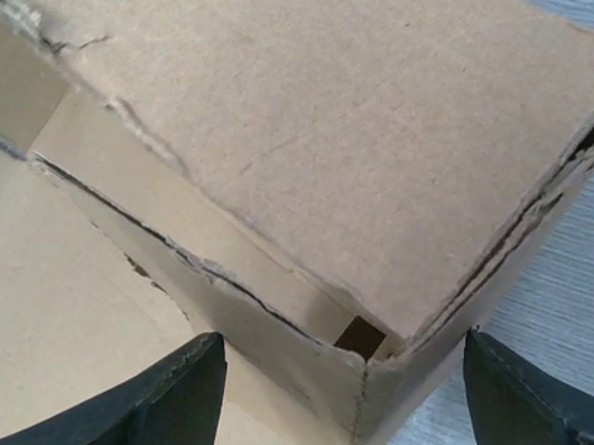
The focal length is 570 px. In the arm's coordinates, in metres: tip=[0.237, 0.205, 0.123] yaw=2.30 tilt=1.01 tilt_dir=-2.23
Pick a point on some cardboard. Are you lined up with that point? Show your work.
Cardboard: pixel (26, 314)
Where the gripper would land if it went straight down: (413, 338)
Offset right in the image ≈ -0.220 m
Offset up in the image ≈ 0.015 m
Image right, in the arm's axes = (cos(yaw), sin(yaw)) = (cos(2.30), sin(2.30)) = (-0.666, 0.746)
Image up, in the arm's axes = (-sin(yaw), cos(yaw)) = (-0.746, -0.666)
Move = offset right × image right + offset up × image up = -0.220 × (-0.666, 0.746) + 0.015 × (-0.746, -0.666) = (0.135, -0.174) m
Target = tip + move = (0.237, 0.205) + (0.135, -0.174) = (0.372, 0.031) m
Length of the move = √(0.135² + (-0.174)²) = 0.220 m
Lined up (within 0.02 m)? 0.220 ≥ 0.02, so no
